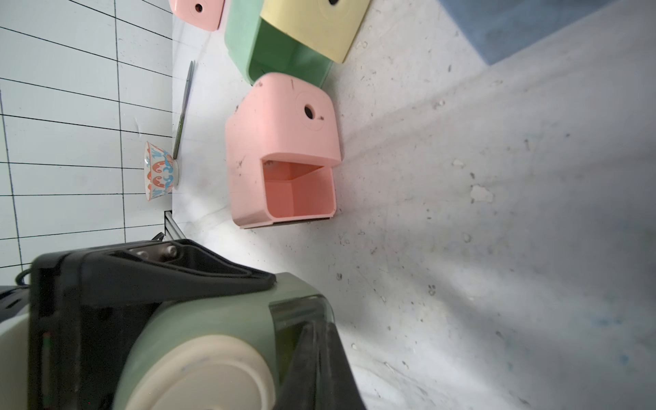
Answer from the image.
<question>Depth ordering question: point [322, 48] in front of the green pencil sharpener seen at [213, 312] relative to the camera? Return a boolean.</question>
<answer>False</answer>
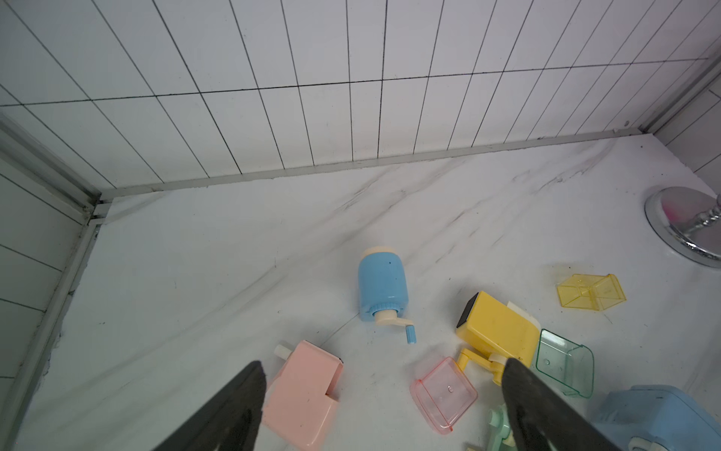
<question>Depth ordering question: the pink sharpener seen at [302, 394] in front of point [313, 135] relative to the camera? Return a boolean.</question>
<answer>True</answer>
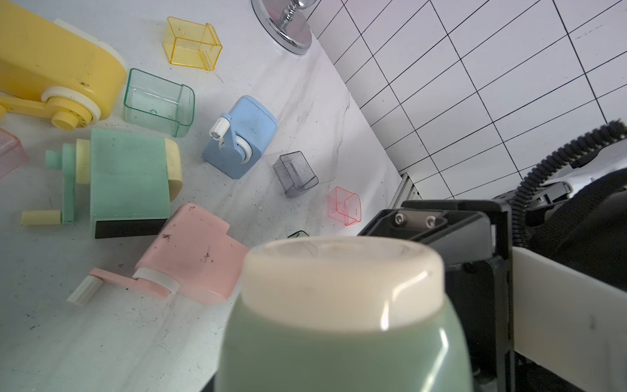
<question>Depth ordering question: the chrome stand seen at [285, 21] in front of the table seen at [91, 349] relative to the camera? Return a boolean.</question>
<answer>False</answer>
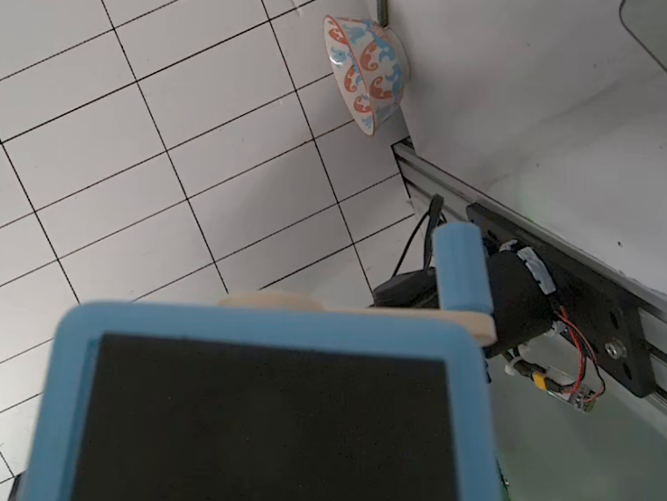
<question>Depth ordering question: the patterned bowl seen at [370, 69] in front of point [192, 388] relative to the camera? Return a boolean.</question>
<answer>False</answer>
